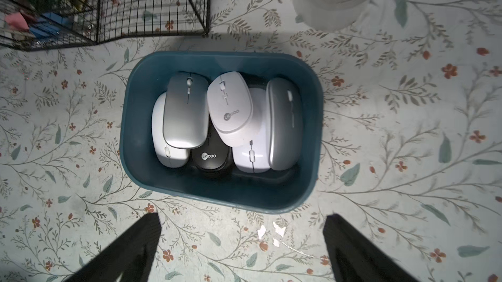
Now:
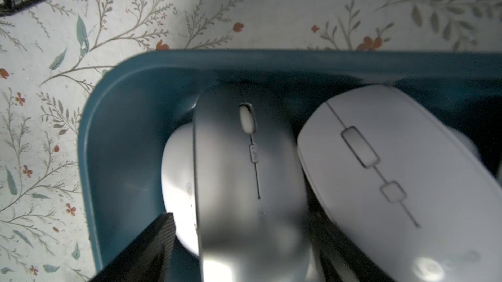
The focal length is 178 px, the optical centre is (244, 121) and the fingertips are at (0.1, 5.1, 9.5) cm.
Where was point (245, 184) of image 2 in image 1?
[183, 99]
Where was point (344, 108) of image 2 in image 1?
[223, 77]
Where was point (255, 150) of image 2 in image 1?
[189, 90]
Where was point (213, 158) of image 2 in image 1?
[173, 92]
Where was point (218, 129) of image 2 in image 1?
[177, 84]
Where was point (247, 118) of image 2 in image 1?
[189, 82]
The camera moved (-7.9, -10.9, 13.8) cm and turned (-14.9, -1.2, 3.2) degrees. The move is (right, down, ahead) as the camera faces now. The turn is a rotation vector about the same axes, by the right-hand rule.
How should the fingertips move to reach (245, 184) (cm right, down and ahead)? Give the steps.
In image 1: (183, 99)
Lens distortion: small
Corrected for the turn = (183, 99) rotated by (14.9, 1.2, -3.2) degrees = (181, 53)
Shift in y = 53 - 184 = -131 px
Pixels from centre = 53 - 121 = -68 px
Depth = (focal length * move down - pixels from centre * move ahead) / shift = (178 * (-10.9) - (-68) * 13.8) / (-131) = (-1940.2 - (-938.4)) / (-131) = -1001.8 / (-131) = 7.6 cm
Right of the camera ≈ 0.0 cm
Down from the camera ≈ 2.5 cm
From the fingertips = (right, down, depth) - fingertips = (0.0, 2.5, 7.6) - (0.1, 5.1, 9.5) = (-0.1, -2.6, -1.9) cm
If I closed now, would that point be between the fingertips? no
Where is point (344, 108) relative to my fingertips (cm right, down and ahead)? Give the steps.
In image 1: (223, 77)
Lens distortion: small
Corrected for the turn = (223, 77) rotated by (14.9, 1.2, -3.2) degrees = (221, 25)
Shift in x = 221 - 344 = -123 px
Pixels from centre = 221 - 244 = -23 px
Depth = (focal length * move right - pixels from centre * move ahead) / shift = (178 * (-7.9) - (-23) * 13.8) / (-123) = (-1406.2 - (-317.4)) / (-123) = -1088.8 / (-123) = 8.9 cm
Right of the camera = (x - centre x) * depth / focal length = (344 - 244) * 8.9 / 178 = 5.0 cm
Down from the camera = (y - centre y) * depth / focal length = (108 - 121) * 8.9 / 178 = -0.7 cm
From the fingertips = (right, down, depth) - fingertips = (5.0, -0.7, 8.9) - (0.1, 5.1, 9.5) = (4.9, -5.8, -0.6) cm
If I closed now, would that point be between the fingertips? no
